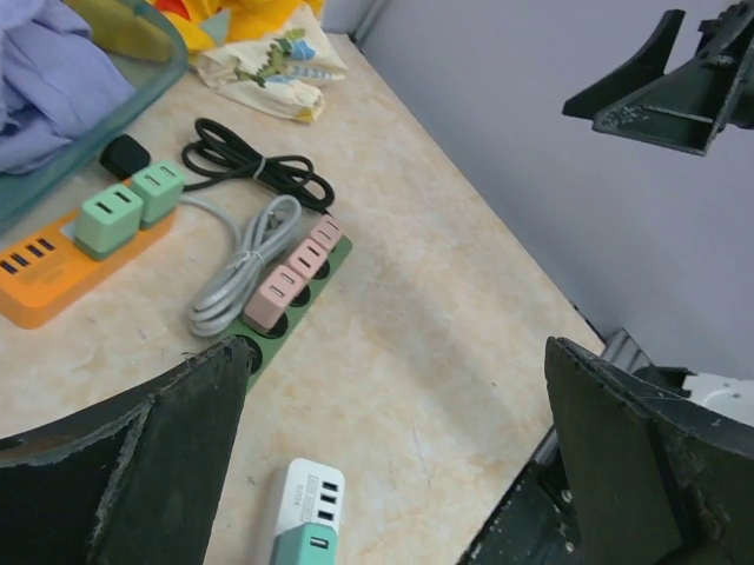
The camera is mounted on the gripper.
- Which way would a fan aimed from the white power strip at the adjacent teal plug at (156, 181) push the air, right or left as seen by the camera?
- Left
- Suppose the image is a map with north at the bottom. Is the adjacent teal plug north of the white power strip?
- No
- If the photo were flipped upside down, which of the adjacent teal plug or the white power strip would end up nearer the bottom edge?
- The adjacent teal plug
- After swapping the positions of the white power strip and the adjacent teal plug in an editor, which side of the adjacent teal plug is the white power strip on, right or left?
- Left
